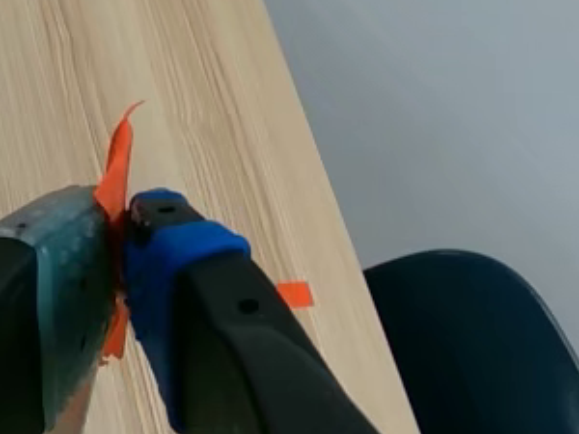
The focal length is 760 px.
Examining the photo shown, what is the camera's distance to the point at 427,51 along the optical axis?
105.0 centimetres

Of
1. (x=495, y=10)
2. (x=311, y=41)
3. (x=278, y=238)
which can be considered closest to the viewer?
(x=278, y=238)

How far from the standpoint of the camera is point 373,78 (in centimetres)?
110.1

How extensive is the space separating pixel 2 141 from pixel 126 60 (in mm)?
135

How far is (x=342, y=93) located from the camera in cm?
113.4

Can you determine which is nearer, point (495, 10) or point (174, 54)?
point (174, 54)

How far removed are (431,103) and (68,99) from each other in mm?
698

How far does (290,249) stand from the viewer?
1.935ft

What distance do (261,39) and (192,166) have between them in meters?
0.178

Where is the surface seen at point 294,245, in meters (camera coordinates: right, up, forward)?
(0.002, -0.022, 0.594)

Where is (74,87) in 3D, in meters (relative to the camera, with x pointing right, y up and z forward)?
(-0.154, 0.093, 0.527)

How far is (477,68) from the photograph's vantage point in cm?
105.5

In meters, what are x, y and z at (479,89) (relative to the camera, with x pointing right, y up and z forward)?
(0.259, 0.177, 1.079)

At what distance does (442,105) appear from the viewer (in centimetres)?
111.3

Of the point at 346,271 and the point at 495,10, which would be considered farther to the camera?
the point at 495,10

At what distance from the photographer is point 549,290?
53.34 inches

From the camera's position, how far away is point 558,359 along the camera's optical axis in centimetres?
61.7

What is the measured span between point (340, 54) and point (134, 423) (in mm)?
748

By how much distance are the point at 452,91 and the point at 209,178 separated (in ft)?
2.009

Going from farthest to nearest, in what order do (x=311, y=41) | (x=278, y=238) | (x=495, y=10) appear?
(x=311, y=41), (x=495, y=10), (x=278, y=238)

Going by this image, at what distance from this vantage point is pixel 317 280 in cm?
59.3

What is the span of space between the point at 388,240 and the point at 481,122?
0.308 metres
